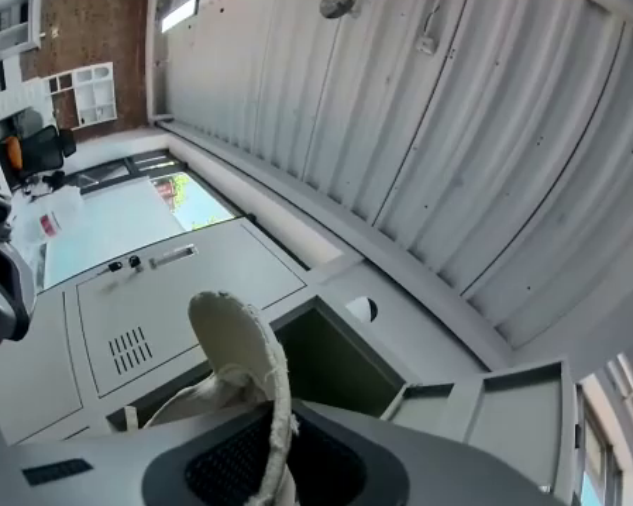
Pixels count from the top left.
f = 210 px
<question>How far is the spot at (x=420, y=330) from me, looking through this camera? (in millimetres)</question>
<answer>1105 millimetres</answer>
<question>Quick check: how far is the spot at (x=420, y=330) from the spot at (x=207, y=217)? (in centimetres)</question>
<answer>201.6 centimetres</answer>
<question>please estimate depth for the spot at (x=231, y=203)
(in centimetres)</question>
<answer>213.3 centimetres</answer>
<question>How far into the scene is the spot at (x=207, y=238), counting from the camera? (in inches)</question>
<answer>18.9 inches</answer>
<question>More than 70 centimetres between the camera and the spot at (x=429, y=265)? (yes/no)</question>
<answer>yes</answer>
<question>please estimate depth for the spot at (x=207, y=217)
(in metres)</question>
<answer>1.950 metres</answer>
